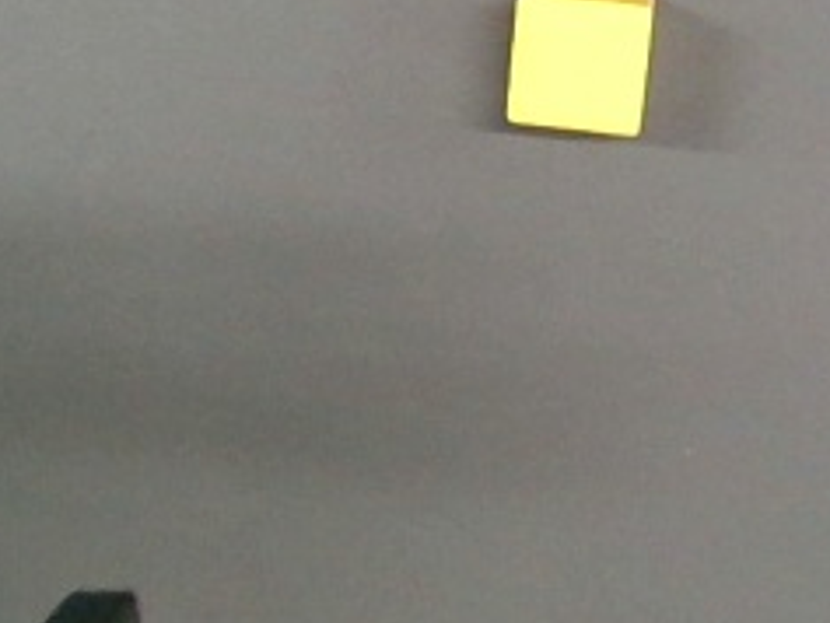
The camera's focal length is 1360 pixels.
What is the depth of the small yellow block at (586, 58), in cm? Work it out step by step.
True size ≈ 5.2 cm
Endpoints: (511, 50), (650, 66)
Size in pixels = √((650 − 511)² + (66 − 50)²) = 140 px
Depth = focal length × true size ÷ size in pixels = 1360 × 5.2 ÷ 140 = 50.5 cm
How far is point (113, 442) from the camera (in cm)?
59.7
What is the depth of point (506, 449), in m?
0.590
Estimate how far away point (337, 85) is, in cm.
56.1
